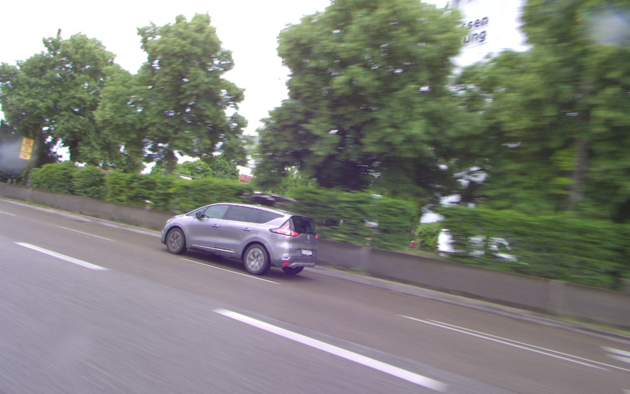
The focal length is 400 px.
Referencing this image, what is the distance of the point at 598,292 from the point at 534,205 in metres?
3.09

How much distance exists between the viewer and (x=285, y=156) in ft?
52.4

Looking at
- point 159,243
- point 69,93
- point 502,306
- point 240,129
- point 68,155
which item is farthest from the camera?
point 68,155

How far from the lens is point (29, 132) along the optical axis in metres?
28.2

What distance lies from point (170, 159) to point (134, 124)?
291cm

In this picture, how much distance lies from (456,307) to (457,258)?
7.77ft

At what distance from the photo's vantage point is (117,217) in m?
17.9

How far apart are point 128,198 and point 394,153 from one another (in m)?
12.7

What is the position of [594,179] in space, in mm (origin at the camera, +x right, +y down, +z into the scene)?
(7423, -439, 10986)

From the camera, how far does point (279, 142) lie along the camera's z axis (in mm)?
15920

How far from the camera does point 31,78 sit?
80.7 feet

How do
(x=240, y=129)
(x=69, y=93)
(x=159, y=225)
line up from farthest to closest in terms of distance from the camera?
1. (x=69, y=93)
2. (x=240, y=129)
3. (x=159, y=225)

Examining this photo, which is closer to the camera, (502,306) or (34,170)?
(502,306)

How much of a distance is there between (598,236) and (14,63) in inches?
1182

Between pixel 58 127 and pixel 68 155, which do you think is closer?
pixel 58 127

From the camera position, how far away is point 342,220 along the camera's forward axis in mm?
14142

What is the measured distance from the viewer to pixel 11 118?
2407 centimetres

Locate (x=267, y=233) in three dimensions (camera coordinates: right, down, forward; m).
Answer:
(-1.14, 0.85, 9.61)

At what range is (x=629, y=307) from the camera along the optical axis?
9.41 metres

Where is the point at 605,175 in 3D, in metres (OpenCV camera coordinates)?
(7.68, -0.55, 10.93)

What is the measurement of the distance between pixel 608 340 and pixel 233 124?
18.5 meters

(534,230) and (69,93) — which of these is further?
(69,93)

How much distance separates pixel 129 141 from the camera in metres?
19.7
